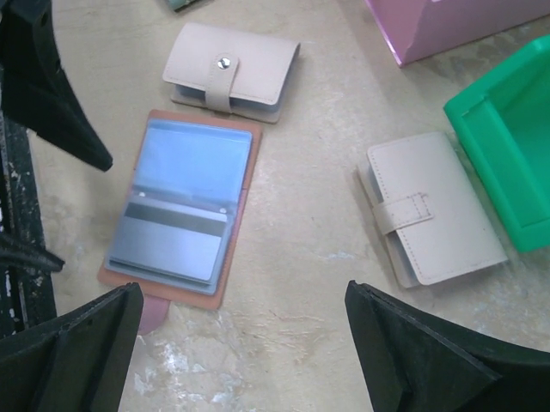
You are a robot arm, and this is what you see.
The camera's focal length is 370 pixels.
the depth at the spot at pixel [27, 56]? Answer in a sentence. Measured from the camera, the spot at pixel [27, 56] is 0.187 m away.
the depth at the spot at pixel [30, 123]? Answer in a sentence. Measured from the camera, the spot at pixel [30, 123] is 0.234 m away.
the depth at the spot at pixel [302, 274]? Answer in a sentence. Measured from the camera, the spot at pixel [302, 274] is 0.292 m away.
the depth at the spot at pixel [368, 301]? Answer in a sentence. Measured from the camera, the spot at pixel [368, 301] is 0.125 m away.
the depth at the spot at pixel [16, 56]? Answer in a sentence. Measured from the camera, the spot at pixel [16, 56] is 0.188 m away.
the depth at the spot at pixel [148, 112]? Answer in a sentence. Measured from the camera, the spot at pixel [148, 112] is 0.343 m away.
